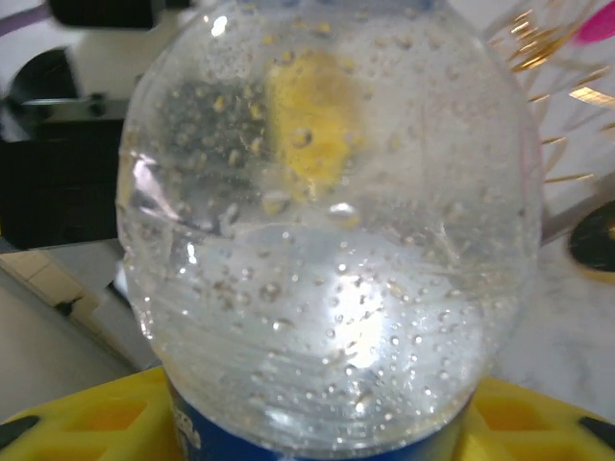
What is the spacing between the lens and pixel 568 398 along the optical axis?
0.406 meters

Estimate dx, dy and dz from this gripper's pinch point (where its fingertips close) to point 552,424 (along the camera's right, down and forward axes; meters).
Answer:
(0.040, -0.004, -0.031)

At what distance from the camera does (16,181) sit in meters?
0.141

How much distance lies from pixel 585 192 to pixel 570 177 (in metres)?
0.041

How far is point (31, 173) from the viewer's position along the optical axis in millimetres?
144

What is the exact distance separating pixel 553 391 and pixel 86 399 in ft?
1.631

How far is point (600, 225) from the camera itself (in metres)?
0.521

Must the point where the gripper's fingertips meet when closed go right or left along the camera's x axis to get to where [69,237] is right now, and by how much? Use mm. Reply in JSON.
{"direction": "left", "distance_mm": 94}

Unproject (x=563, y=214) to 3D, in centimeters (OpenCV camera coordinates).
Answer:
(43.8, -3.2, 64.1)

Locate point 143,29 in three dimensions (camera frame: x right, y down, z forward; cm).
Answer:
(-7.1, -8.9, 16.3)

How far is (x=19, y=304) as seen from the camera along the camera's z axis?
6.939ft

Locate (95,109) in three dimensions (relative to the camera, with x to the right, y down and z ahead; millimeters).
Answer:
(-89, -53, 158)

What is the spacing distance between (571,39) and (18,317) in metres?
2.630

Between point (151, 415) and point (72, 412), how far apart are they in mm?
13

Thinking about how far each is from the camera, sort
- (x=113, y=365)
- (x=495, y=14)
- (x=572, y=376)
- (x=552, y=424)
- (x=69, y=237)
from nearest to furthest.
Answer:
(x=552, y=424) → (x=69, y=237) → (x=572, y=376) → (x=495, y=14) → (x=113, y=365)

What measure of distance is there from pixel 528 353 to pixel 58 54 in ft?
1.830

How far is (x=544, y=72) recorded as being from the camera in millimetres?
548

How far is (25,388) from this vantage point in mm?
2013

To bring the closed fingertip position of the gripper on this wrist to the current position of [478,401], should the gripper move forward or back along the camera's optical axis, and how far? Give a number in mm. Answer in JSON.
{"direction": "back", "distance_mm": 23}

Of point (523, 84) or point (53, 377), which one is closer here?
point (523, 84)

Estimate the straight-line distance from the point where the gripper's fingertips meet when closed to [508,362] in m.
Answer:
0.488

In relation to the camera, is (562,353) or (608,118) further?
(608,118)

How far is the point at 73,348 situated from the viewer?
7.686ft

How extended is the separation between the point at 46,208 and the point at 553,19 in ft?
2.115

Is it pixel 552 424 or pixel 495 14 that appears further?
pixel 495 14

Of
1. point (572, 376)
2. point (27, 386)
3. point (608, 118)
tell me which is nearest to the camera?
point (572, 376)

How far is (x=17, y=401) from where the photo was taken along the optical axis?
195.7 cm
